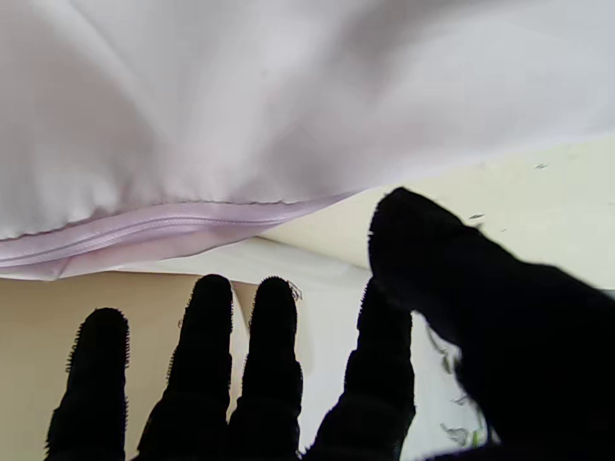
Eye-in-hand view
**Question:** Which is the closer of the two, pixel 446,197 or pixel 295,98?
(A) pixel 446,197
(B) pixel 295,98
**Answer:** B

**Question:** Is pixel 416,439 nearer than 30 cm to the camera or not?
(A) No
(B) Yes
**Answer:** A

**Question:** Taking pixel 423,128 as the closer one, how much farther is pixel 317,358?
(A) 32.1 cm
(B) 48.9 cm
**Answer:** A

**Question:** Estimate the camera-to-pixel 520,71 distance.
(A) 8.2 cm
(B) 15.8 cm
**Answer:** B

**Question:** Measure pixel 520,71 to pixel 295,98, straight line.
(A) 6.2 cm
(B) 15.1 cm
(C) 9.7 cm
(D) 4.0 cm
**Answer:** C

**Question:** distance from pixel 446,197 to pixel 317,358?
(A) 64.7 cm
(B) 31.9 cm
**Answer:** B

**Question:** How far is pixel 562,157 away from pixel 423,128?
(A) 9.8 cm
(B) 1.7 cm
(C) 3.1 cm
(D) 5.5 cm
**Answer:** A

